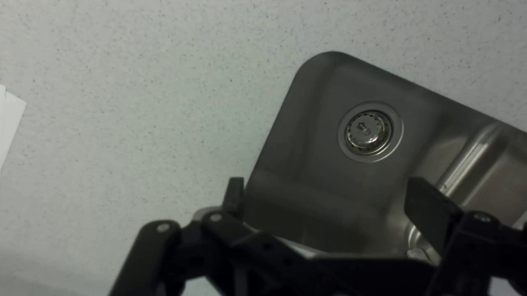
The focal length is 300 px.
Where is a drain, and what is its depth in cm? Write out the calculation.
Pixel: (368, 128)
Edge pixels: (345, 132), (391, 132)
Size in the image = 391 - 345 = 46 px
Physical size ≈ 8.5 cm
Depth = focal length * physical size / size in the image = 300 * 8.5 / 46 = 55.4 cm
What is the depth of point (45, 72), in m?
0.34
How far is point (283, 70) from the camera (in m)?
0.34
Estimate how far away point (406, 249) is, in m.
0.59
